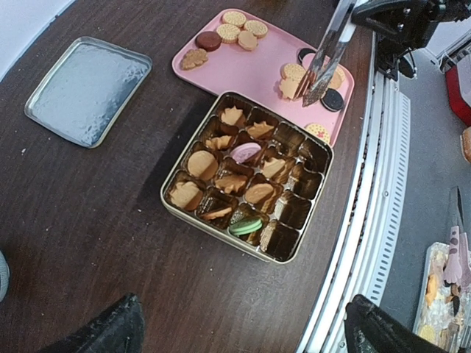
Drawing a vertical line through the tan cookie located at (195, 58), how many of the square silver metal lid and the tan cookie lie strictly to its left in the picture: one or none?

one

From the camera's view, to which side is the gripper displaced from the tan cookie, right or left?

right

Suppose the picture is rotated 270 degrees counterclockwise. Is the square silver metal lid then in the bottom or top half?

top

